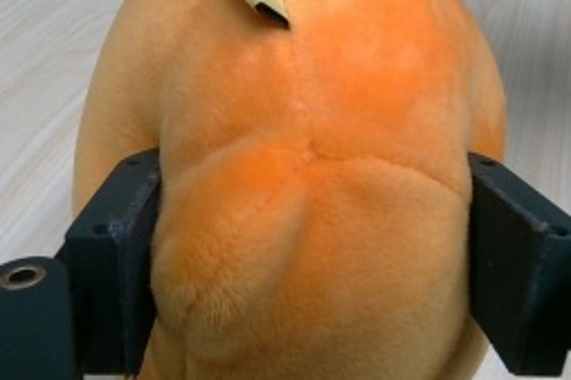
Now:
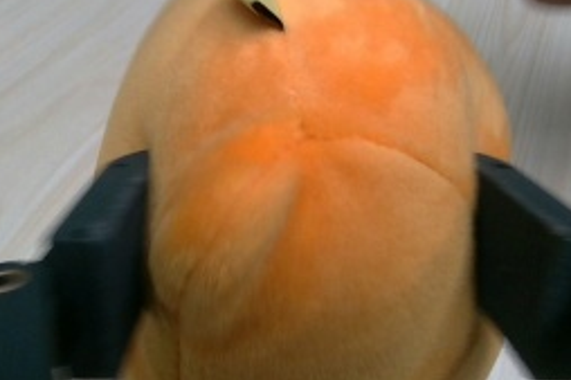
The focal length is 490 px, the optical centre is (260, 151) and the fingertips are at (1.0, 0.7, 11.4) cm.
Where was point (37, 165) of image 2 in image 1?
[8, 138]
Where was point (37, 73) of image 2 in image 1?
[6, 43]
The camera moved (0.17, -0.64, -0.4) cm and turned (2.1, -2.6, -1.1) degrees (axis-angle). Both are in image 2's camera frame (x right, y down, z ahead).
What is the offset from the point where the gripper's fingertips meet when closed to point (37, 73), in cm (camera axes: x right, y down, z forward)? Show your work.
Same point in image 1: (6, 43)
Lens distortion: small
Without the rotation = (6, 43) rotated by (-2.1, 2.6, 1.1) degrees = (37, 59)
Disparity in y = 59 - 73 = -14 px
Pixels from centre = 59 - 151 = -92 px
Depth = (focal length × move down - pixels from centre × move ahead) / disparity = (490 × (-0.64) - (-92) × (-0.4)) / (-14) = (-313.6 - 36.8) / (-14) = -350.4 / (-14) = 25.0 cm
Right of the camera = (x - centre x) × depth / focal length = (37 - 260) × 25.0 / 490 = -11.4 cm
Down from the camera = (y - centre y) × depth / focal length = (73 - 151) × 25.0 / 490 = -4.0 cm
From the fingertips = (right, down, depth) - fingertips = (-11.4, -4.0, 25.0) - (1.0, 0.7, 11.4) = (-12.4, -4.7, 13.6) cm
If I closed now, would that point be between the fingertips? no
